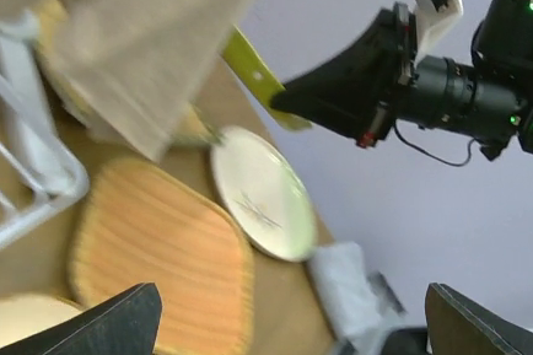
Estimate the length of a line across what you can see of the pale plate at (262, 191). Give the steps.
Real size ≈ 20.6 cm
Edges: (221, 137), (308, 254)
Size in the image = √((308 - 221)² + (254 - 137)²) = 146 px
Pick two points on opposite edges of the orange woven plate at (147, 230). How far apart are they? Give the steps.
Real size ≈ 20.2 cm
Edges: (84, 215), (251, 319)
Size in the image = √((251 - 84)² + (319 - 215)²) = 197 px
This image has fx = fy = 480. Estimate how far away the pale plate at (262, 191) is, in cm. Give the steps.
Depth = focal length × real size / size in the image = 480 × 20.6 / 146 = 67.7 cm
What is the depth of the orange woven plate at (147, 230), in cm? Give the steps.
Depth = focal length × real size / size in the image = 480 × 20.2 / 197 = 49.2 cm
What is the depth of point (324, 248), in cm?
72.3
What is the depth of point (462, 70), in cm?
38.7
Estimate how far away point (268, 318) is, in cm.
58.6
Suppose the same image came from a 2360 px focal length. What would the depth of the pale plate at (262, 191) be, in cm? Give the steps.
Depth = focal length × real size / size in the image = 2360 × 20.6 / 146 = 333.0 cm
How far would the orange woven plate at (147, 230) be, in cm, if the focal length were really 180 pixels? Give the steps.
Depth = focal length × real size / size in the image = 180 × 20.2 / 197 = 18.5 cm
